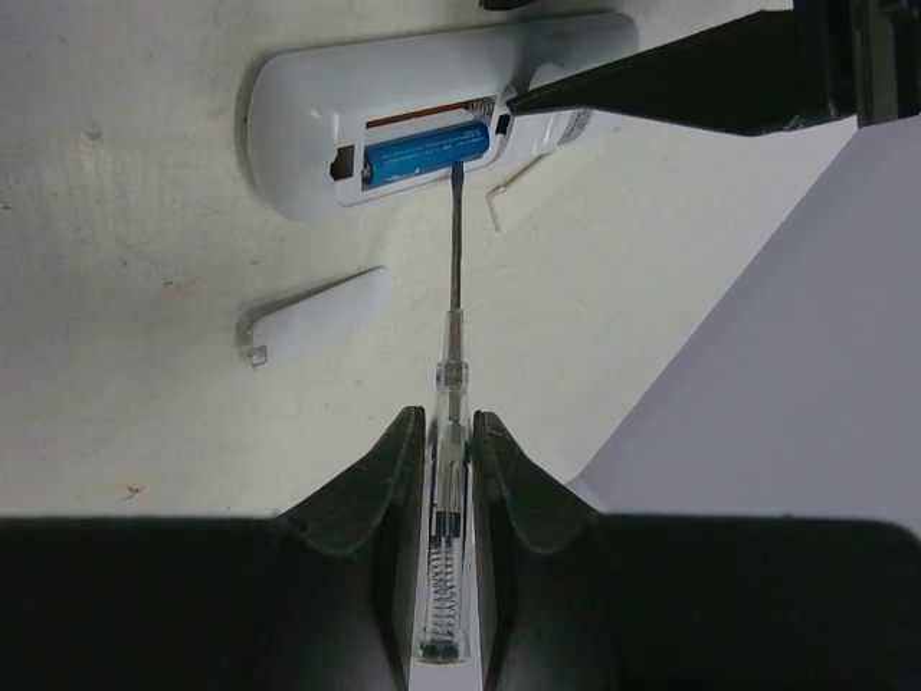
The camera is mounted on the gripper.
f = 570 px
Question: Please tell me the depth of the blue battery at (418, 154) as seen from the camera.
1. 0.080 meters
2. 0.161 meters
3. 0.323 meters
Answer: 2

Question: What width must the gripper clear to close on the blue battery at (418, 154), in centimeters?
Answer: 1.1 centimeters

